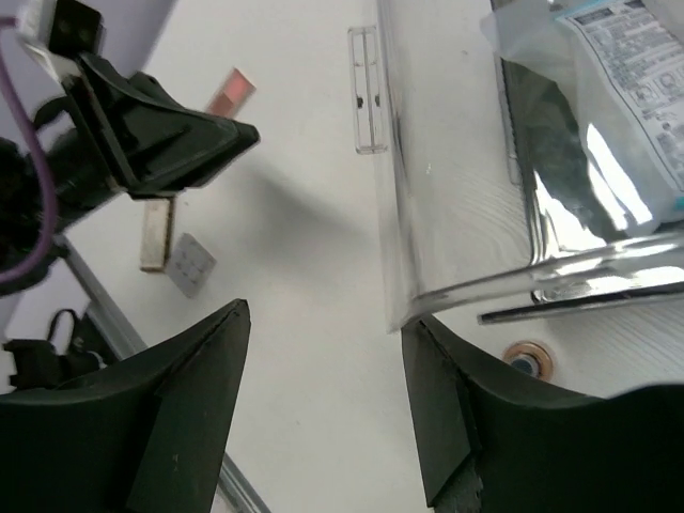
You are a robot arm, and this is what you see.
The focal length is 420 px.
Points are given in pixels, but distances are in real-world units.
Question: Between the spot at 651,28 and the spot at 526,20, how far is it? Use a full sentence.
Answer: Measured point to point, the spot at 526,20 and the spot at 651,28 are 64 mm apart.

Question: Which is nearest the camera out of the spot at 51,59 and the spot at 651,28? Use a full sentence.
Answer: Of the spot at 51,59 and the spot at 651,28, the shallower in depth is the spot at 651,28.

Question: distance from camera to the spot at 14,153? Use a full sentence.
Answer: From the lens, the spot at 14,153 is about 299 mm away.

Question: Give the depth of the spot at 394,141 relative to the camera. Use a full sentence.
Answer: The estimated depth of the spot at 394,141 from the camera is 455 mm.

Question: Camera-to-spot at 526,20 range? Use a full sentence.
Answer: The camera sees the spot at 526,20 at a depth of 246 mm.

